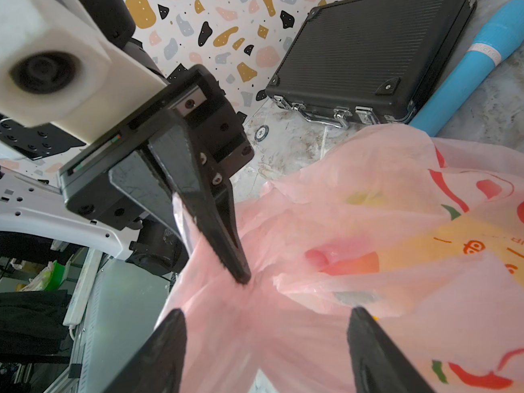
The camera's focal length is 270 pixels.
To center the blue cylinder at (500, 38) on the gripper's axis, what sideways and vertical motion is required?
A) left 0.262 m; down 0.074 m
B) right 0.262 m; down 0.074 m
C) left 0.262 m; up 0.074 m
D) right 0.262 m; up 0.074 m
D
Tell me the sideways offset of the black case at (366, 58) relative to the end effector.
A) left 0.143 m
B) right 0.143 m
B
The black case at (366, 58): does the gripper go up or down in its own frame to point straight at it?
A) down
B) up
B
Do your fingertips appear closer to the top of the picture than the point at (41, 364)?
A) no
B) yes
B
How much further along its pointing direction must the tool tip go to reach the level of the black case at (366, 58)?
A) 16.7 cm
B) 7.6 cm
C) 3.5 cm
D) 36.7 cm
D
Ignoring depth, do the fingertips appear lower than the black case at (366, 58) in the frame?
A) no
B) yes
B
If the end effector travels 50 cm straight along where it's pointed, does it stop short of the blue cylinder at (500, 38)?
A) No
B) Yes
A
